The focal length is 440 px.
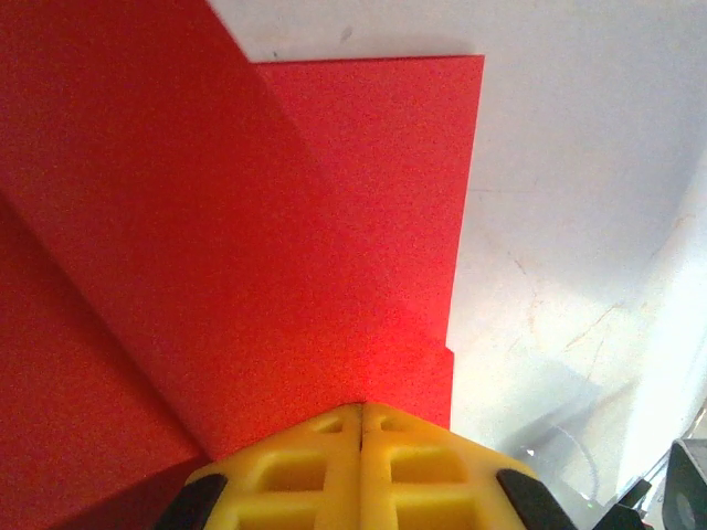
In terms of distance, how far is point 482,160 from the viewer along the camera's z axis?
0.087m

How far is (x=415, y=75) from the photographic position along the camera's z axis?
68mm

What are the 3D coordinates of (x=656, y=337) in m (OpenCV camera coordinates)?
(0.168, 0.041, 0.239)

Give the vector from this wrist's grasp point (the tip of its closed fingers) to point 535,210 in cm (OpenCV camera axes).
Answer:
(4.3, -4.8, 1.3)

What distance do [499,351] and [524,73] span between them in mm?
75

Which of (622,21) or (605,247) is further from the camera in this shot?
(605,247)

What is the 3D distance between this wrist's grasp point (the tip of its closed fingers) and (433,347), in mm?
24

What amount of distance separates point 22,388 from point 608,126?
0.133m

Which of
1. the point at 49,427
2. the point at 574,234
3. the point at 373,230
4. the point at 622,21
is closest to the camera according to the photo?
the point at 49,427

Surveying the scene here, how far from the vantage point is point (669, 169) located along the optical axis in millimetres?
153

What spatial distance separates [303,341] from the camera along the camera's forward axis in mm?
73

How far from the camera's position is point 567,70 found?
0.093 m

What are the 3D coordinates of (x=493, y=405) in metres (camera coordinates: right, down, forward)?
(0.044, 0.045, 0.136)

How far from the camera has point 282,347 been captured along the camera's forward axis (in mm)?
71

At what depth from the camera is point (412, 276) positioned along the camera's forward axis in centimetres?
8.5

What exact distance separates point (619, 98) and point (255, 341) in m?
0.109

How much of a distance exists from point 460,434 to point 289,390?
75mm

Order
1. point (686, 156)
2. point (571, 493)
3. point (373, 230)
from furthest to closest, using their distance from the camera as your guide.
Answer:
point (571, 493), point (686, 156), point (373, 230)

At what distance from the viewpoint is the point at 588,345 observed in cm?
17.0

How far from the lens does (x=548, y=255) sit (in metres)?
0.120

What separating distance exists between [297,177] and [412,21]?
30mm

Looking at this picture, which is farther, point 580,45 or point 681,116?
point 681,116

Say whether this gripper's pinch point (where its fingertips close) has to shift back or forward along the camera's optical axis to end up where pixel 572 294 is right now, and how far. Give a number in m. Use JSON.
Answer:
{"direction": "forward", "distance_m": 0.048}

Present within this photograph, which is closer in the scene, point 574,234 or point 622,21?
point 622,21

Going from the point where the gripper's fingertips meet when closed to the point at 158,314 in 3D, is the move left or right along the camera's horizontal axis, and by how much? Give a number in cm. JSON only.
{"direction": "left", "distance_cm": 2.7}

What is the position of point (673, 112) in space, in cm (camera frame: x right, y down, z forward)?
(10.1, -4.8, 13.6)
